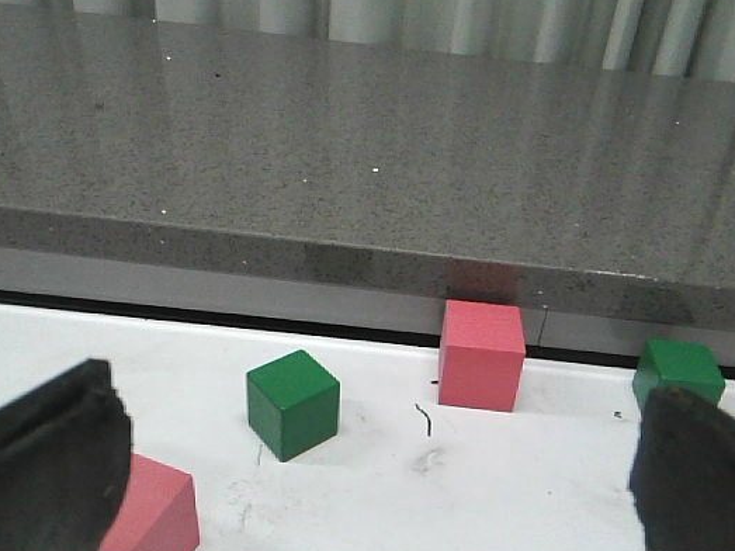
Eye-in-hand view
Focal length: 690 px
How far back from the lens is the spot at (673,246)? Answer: 58.3 cm
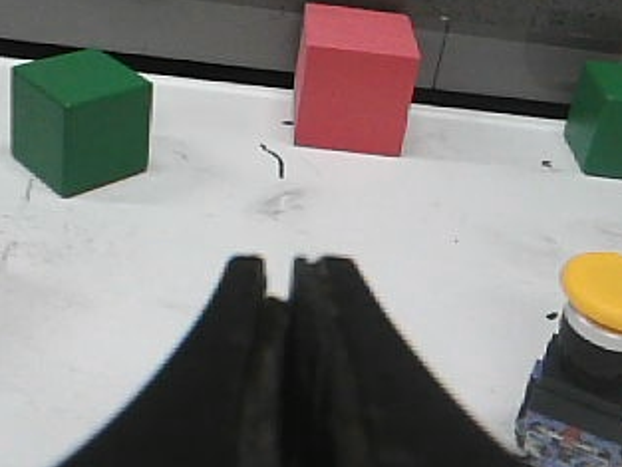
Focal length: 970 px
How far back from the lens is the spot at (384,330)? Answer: 10.2 cm
